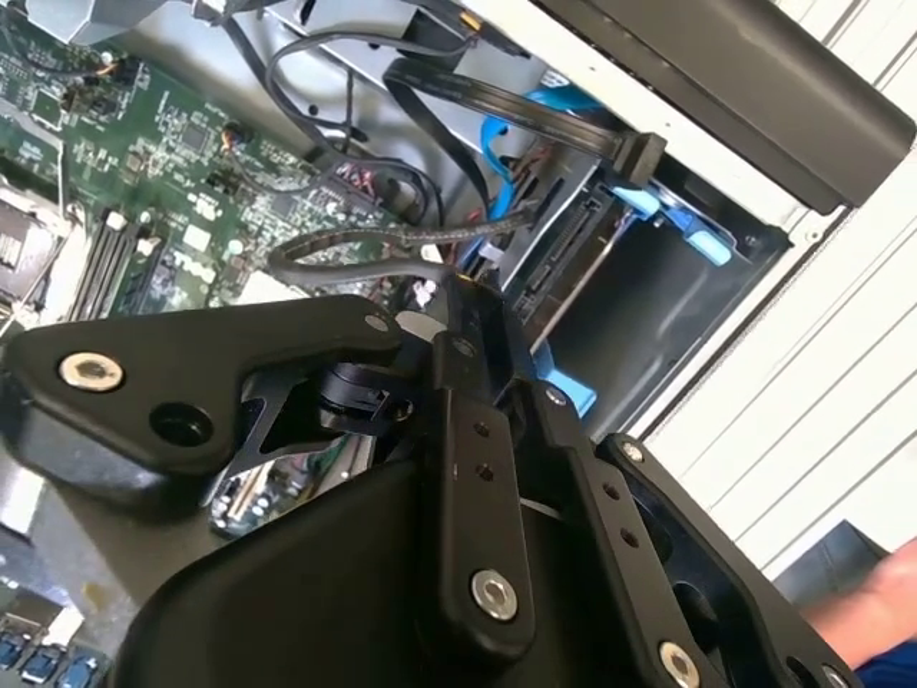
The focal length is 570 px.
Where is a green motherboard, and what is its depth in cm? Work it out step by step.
Location: (138, 135)
Endpoints: (103, 281), (211, 102)
Size in pixels = √((211 − 103)² + (281 − 102)²) = 209 px
True size ≈ 12.3 cm
Depth = focal length × true size ÷ size in pixels = 570 × 12.3 ÷ 209 = 33.5 cm
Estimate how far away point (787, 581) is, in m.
0.68
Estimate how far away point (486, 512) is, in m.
0.08
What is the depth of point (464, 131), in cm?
23.5
